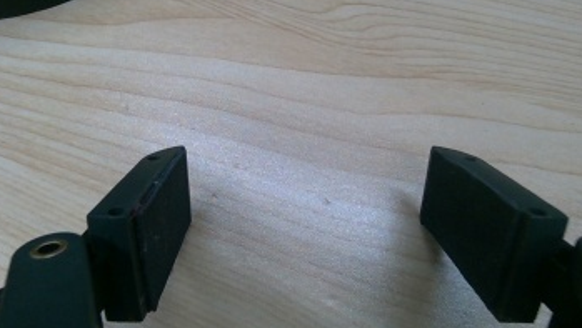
Please tell me whether point x=132, y=260 or point x=309, y=167 is farther from the camera.
[a] point x=132, y=260 [b] point x=309, y=167
[b] point x=309, y=167
What's the depth of point x=562, y=35 in this frame?
[a] 7 cm [b] 14 cm
[b] 14 cm
Depth of point x=366, y=10 from the viewer?
[a] 7 cm [b] 28 cm [c] 15 cm [d] 55 cm
[c] 15 cm
